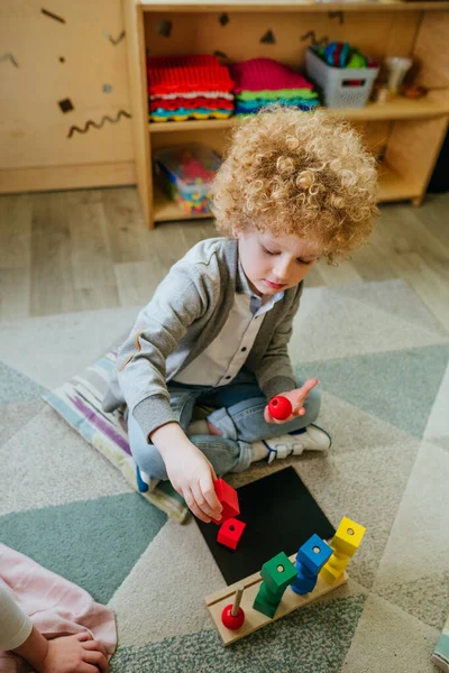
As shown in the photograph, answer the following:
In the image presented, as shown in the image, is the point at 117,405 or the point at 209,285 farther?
the point at 117,405

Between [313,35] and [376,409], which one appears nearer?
[376,409]

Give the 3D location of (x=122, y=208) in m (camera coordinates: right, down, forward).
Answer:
(-0.37, -0.47, 1.81)

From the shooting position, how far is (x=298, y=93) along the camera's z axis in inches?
61.7

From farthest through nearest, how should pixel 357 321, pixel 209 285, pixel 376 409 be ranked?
pixel 357 321 → pixel 376 409 → pixel 209 285

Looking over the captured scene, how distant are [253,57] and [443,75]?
0.66 metres

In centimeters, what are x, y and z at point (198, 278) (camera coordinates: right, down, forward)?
(-4, -10, 82)

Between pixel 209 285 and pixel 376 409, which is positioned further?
pixel 376 409

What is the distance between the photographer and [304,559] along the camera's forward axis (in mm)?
738

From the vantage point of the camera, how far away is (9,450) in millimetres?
1030

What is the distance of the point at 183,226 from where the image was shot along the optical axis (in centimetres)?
175

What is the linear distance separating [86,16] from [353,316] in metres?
1.23

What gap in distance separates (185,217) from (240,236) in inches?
38.2

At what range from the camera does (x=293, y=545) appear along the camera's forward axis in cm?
92

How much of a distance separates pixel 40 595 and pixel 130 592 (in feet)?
0.48

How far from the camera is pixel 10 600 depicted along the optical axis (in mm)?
661

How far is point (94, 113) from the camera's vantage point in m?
1.71

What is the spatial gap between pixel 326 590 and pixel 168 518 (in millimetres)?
308

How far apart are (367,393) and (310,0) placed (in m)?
1.13

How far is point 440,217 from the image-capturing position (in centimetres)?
189

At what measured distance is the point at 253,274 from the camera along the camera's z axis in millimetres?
798

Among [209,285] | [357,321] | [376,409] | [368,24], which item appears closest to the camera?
[209,285]

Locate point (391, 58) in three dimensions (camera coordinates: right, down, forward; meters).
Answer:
(0.58, -0.97, 1.73)
